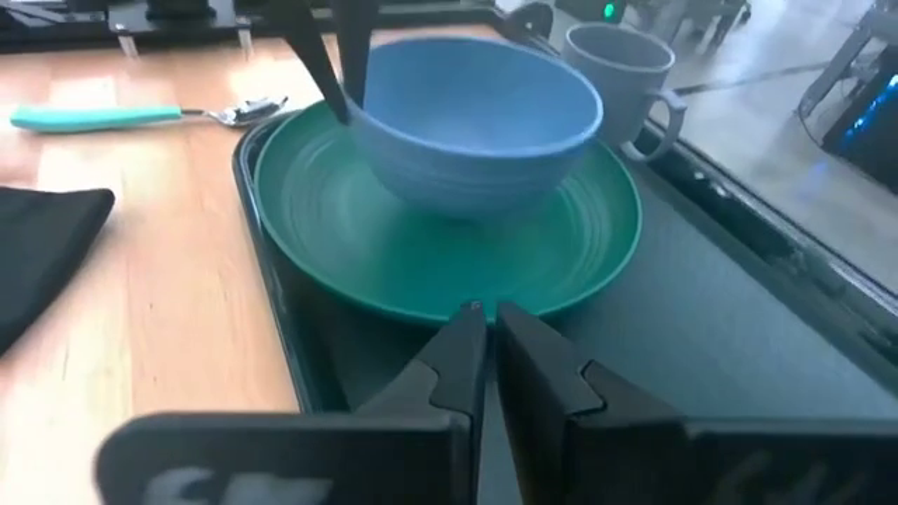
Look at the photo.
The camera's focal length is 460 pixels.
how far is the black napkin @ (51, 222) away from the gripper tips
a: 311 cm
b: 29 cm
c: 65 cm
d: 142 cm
b
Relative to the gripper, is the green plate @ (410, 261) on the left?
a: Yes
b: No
a
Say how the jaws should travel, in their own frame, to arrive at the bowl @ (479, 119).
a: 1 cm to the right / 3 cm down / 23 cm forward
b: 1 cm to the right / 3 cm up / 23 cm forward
b
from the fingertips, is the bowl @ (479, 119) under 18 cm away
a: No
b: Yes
a
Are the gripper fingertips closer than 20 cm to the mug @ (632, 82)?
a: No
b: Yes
a
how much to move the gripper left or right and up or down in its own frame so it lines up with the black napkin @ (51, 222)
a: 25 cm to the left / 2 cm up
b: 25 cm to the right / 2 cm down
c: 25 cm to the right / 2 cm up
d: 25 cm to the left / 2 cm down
d
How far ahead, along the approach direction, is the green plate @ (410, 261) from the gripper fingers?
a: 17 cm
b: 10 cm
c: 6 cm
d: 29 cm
a
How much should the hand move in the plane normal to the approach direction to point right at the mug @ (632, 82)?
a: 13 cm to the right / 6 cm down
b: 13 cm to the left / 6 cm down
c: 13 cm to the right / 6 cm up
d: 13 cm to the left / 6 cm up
c
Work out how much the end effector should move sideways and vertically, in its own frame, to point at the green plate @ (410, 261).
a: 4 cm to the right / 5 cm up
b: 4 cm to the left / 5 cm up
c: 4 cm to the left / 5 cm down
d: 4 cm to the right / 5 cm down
c
